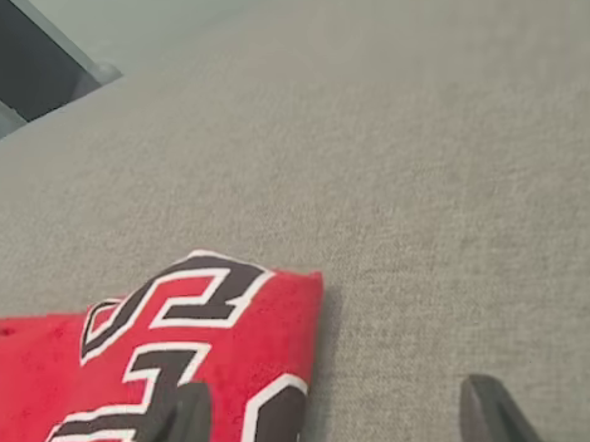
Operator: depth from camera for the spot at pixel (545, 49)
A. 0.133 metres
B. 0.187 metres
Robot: B.
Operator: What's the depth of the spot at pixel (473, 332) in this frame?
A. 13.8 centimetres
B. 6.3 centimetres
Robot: A.
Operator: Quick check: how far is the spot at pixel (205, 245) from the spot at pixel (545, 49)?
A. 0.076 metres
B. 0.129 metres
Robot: B.
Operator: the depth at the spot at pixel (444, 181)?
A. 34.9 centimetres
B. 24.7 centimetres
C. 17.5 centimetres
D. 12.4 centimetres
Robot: C.
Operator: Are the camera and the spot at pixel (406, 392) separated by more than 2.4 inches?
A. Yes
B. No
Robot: A.
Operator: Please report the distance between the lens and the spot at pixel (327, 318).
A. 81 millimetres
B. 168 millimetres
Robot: B.
